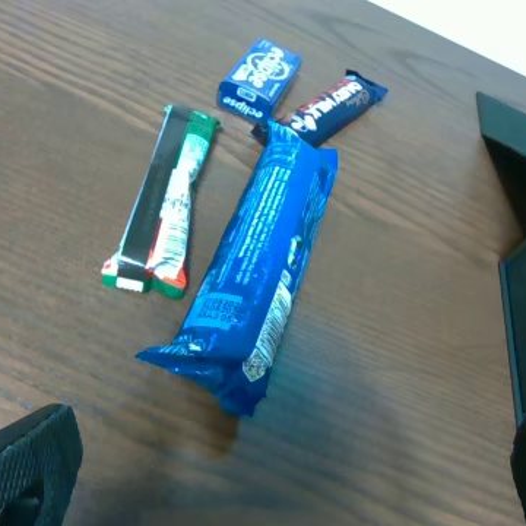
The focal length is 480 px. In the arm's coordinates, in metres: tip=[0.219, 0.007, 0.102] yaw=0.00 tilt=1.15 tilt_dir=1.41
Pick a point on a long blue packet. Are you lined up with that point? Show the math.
Long blue packet: at (219, 352)
Where the gripper would land, going straight down: below the image
Error right in the image ≈ -0.002 m
Error up in the image ≈ 0.055 m
Image right, in the arm's axes = (cos(yaw), sin(yaw)) = (cos(0.00), sin(0.00)) = (1.000, 0.000)
Image up, in the arm's axes = (-sin(yaw), cos(yaw)) = (0.000, 1.000)
Move = error right × image right + error up × image up = -0.002 × (1.000, 0.000) + 0.055 × (0.000, 1.000) = (-0.002, 0.055) m
Target = tip + move = (0.219, 0.007) + (-0.002, 0.055) = (0.217, 0.062) m
Length of the move = √((-0.002)² + 0.055²) = 0.055 m
Lined up (within 0.02 m)? 0.055 ≥ 0.02, so no
